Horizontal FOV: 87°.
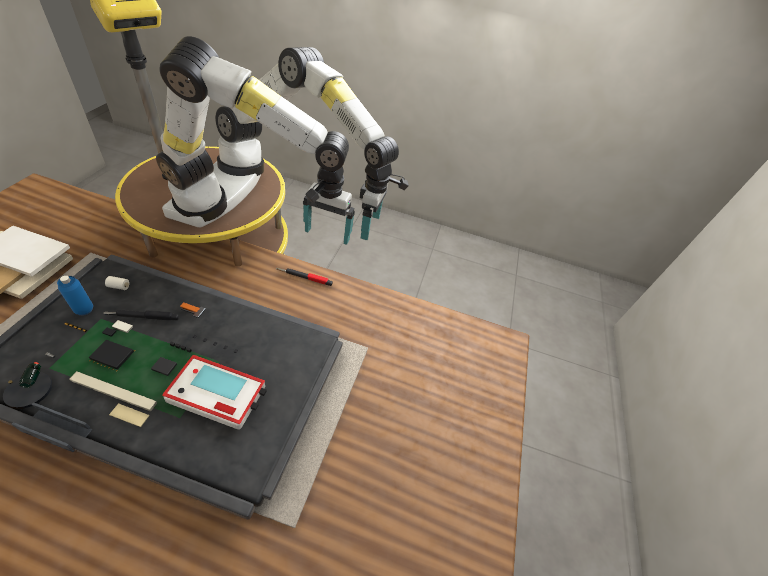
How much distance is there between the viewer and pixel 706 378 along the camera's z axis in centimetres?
168.3

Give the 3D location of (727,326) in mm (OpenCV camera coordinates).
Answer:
(1401, 157, 1661)

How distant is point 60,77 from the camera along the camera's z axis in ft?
8.093

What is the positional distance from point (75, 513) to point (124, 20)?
4.034 feet

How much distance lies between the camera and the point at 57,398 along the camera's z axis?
105.0 cm

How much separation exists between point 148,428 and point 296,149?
2396 millimetres

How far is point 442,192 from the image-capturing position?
113.48 inches

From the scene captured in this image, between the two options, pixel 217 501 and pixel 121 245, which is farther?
pixel 121 245

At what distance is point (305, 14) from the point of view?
2349 mm

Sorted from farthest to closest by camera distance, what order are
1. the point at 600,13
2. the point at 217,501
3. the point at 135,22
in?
1. the point at 600,13
2. the point at 135,22
3. the point at 217,501

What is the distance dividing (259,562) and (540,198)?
252.4 centimetres

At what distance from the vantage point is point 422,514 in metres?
1.030

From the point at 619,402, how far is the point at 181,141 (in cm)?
239.1

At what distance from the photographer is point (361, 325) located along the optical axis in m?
1.400

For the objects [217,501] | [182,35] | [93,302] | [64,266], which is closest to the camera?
[217,501]

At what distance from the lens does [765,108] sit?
2024 mm

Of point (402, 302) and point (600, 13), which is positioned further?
point (600, 13)

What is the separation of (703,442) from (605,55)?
6.071ft

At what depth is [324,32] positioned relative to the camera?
238.6cm

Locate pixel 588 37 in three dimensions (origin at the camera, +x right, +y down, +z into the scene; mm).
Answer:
(1023, -1253, 2038)

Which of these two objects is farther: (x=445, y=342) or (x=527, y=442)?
(x=527, y=442)

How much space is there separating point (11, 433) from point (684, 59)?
2.979 meters

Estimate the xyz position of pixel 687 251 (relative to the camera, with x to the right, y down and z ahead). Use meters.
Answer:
(1.558, -0.187, 2.091)
